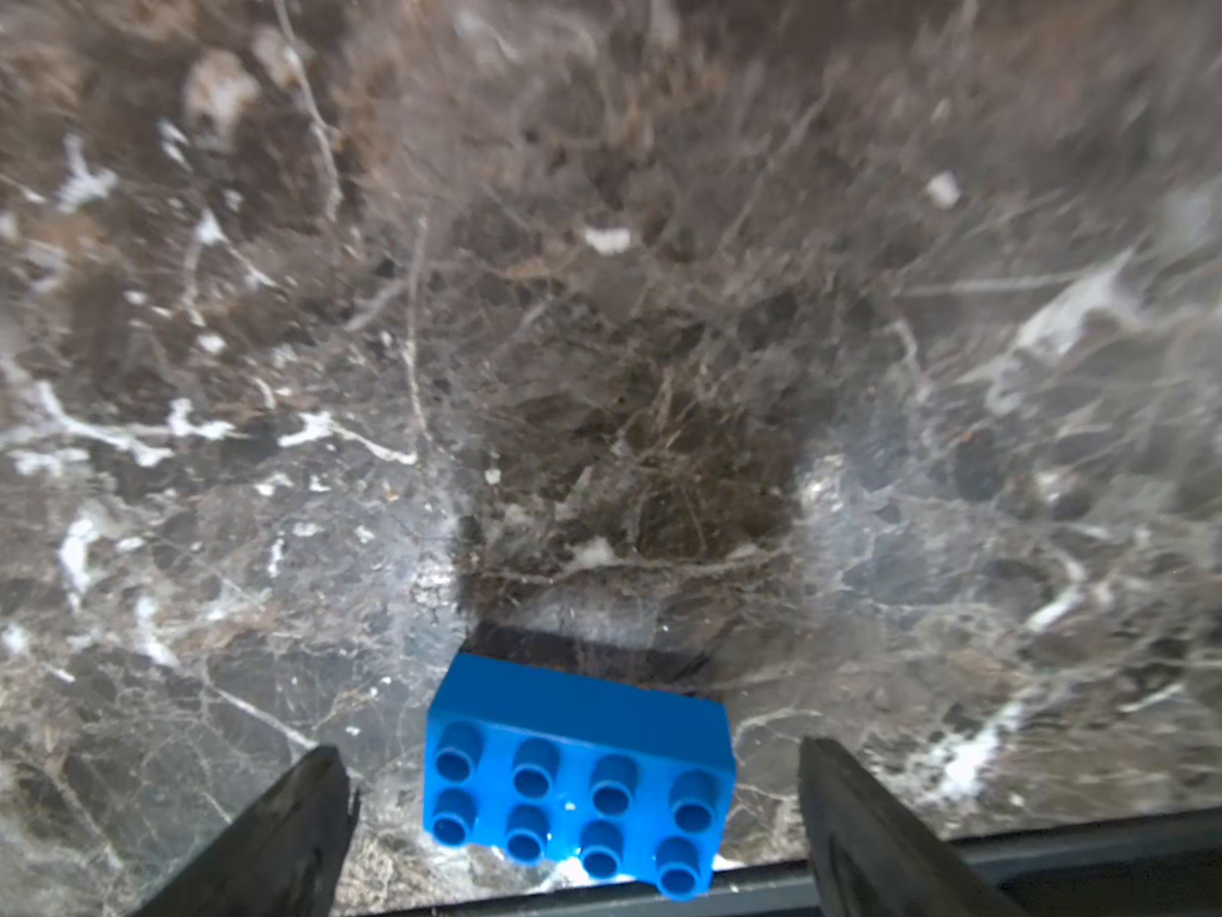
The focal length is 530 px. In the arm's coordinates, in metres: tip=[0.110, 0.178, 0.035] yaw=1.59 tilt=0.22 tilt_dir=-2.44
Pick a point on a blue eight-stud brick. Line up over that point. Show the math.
Blue eight-stud brick: pixel (579, 776)
Going straight down, the gripper lands at: (591, 698)
Offset right in the picture ≈ -0.001 m
Offset up in the picture ≈ -0.011 m
Picture right, in the arm's axes = (cos(yaw), sin(yaw)) = (cos(1.59), sin(1.59)) = (-0.019, 1.000)
Picture up, in the arm's axes = (-sin(yaw), cos(yaw)) = (-1.000, -0.019)
Move = offset right * picture right + offset up * picture up = -0.001 * (-0.019, 1.000) + (-0.011) * (-1.000, -0.019) = (0.011, -0.001) m
Target = tip + move = (0.110, 0.178) + (0.011, -0.001) = (0.121, 0.177) m
Distance to move = sqrt(0.011^2 + (-0.001)^2) = 0.011 m
Lined up before the move (within 0.02 m)? 0.011 < 0.02, so yes
